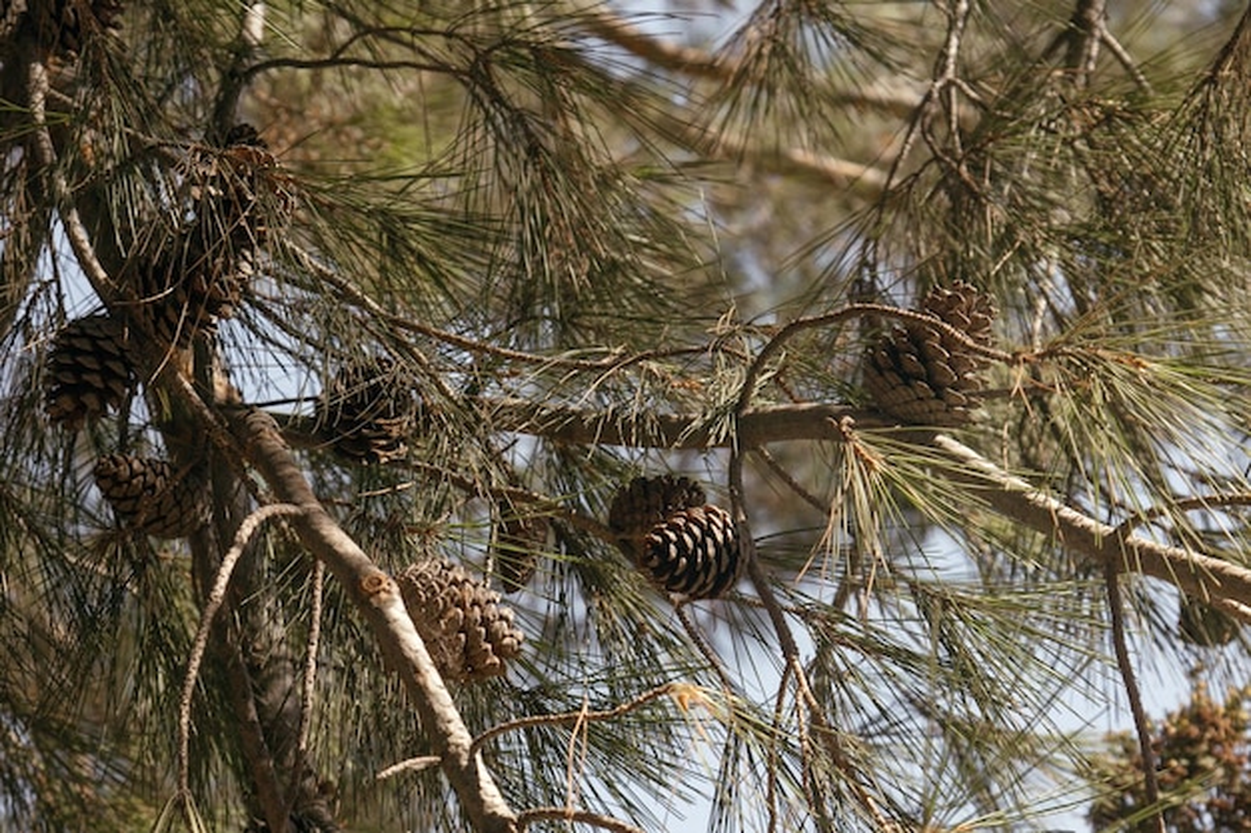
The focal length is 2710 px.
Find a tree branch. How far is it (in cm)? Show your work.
Position in the image: (202, 648)
Edges: (186, 792), (254, 512)
Span in the image = sqrt((254 - 186)**2 + (792 - 512)**2) = 288 px
True span ~ 14.4 cm
Depth = focal length * true span / span in the image = 2710 * 14.4 / 288 = 135.5 cm
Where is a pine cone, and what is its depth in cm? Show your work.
Position in the image: (932, 360)
Edges: (896, 418), (978, 292)
Span in the image = sqrt((978 - 896)**2 + (418 - 292)**2) = 150 px
True span ~ 8.7 cm
Depth = focal length * true span / span in the image = 2710 * 8.7 / 150 = 157.2 cm
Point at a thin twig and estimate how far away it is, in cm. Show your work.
Position in the image: (476, 344)
Edges: (296, 256), (704, 352)
Span in the image = sqrt((704 - 296)**2 + (352 - 256)**2) = 419 px
True span ~ 25.5 cm
Depth = focal length * true span / span in the image = 2710 * 25.5 / 419 = 164.9 cm
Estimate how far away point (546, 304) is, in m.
1.87
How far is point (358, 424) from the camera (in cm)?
165.4
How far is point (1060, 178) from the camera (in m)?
1.96
